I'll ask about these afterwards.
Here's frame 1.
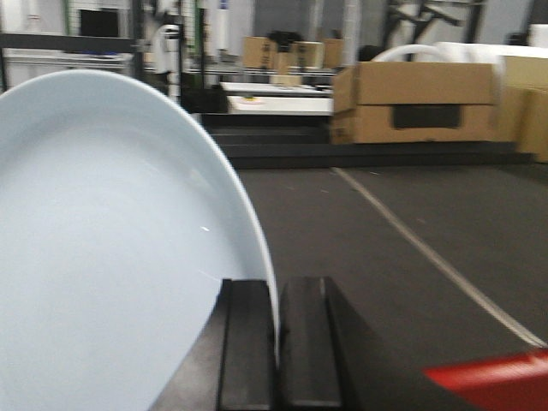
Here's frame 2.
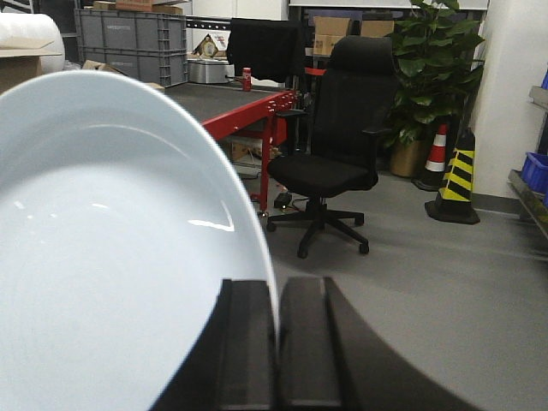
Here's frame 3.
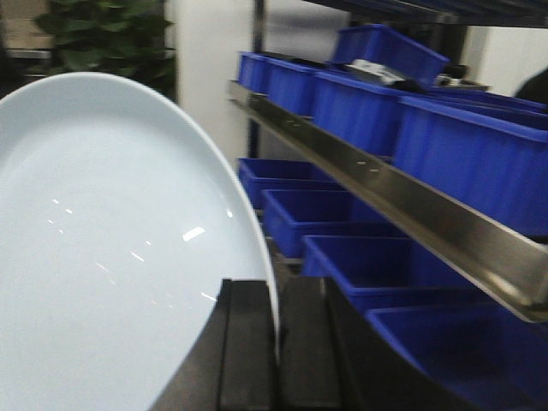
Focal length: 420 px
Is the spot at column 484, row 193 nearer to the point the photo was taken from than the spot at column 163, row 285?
No.

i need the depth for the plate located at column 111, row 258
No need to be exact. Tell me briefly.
Roughly 18 cm from the viewpoint.

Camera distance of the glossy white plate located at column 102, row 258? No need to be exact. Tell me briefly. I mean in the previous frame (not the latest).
Roughly 17 cm from the viewpoint.

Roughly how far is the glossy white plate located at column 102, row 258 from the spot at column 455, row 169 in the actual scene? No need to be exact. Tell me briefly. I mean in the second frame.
Just about 278 cm.

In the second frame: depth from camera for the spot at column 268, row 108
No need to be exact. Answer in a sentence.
The depth is 245 cm.

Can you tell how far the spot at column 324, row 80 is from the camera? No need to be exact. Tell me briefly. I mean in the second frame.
Looks like 248 cm.

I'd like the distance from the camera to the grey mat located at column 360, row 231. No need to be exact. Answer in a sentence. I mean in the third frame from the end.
The depth is 98 cm.

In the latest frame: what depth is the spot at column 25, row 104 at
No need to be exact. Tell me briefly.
19 cm from the camera.

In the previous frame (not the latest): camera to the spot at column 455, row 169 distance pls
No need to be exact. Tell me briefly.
268 cm or so.

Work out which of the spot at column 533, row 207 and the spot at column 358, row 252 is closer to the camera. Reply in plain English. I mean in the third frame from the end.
The spot at column 358, row 252, by the look of it.

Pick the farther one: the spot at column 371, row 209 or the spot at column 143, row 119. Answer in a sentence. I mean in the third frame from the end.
The spot at column 371, row 209 is the more distant one.

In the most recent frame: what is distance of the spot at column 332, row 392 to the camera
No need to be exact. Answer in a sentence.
The camera is 8 cm from the spot at column 332, row 392.

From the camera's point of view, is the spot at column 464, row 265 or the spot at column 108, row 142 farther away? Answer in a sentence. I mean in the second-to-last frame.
The spot at column 464, row 265 is further away.

